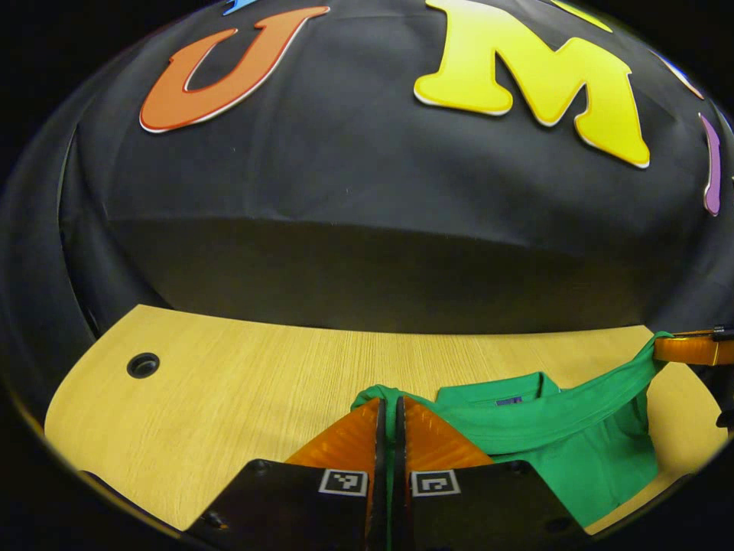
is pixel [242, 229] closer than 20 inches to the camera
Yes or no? yes
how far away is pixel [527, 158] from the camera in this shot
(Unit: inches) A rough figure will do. approx. 7 inches
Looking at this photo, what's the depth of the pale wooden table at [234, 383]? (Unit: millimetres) approx. 226 millimetres
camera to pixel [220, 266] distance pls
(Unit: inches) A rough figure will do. approx. 10 inches
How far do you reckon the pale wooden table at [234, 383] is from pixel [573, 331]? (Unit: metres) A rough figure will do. approx. 0.52 metres
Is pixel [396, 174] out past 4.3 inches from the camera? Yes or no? yes
